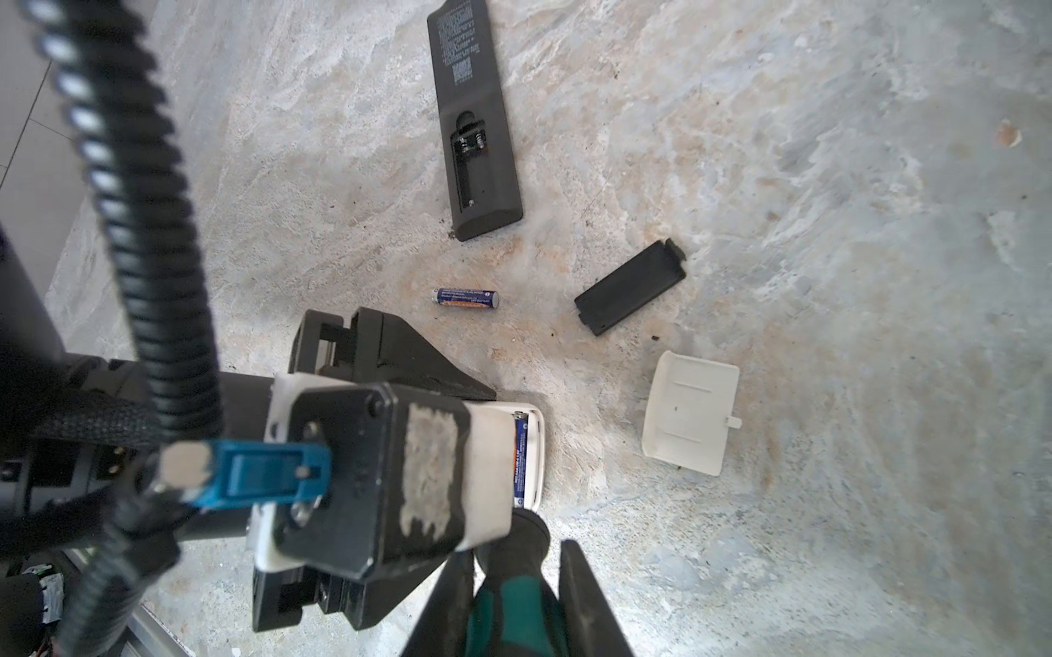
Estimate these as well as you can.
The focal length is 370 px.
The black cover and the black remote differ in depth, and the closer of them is the black cover.
